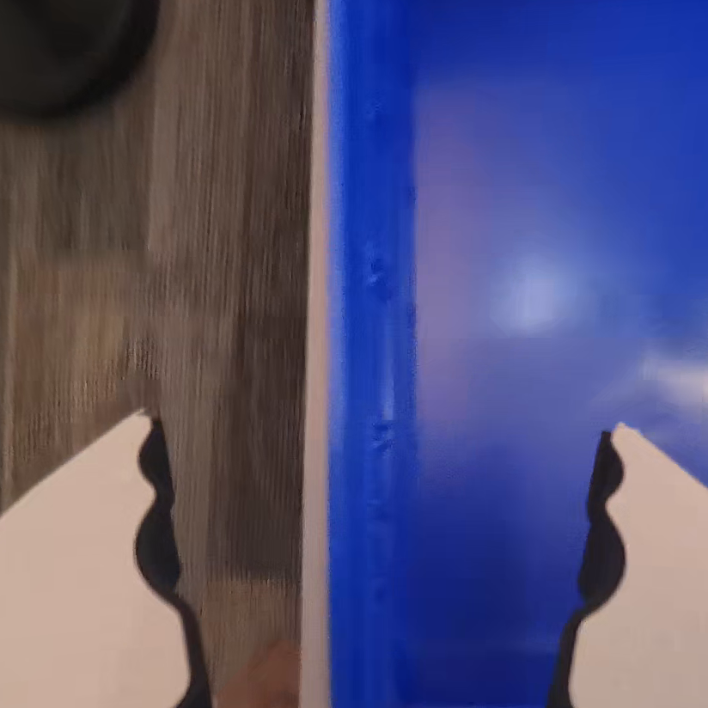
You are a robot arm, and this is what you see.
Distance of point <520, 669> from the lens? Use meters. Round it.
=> 0.25 m
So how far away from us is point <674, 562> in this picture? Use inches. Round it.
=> 3 in
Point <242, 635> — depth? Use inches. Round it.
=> 39 in
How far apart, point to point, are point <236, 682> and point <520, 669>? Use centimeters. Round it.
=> 63 cm
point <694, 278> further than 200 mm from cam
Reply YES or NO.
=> YES
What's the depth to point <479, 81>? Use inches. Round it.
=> 11 in
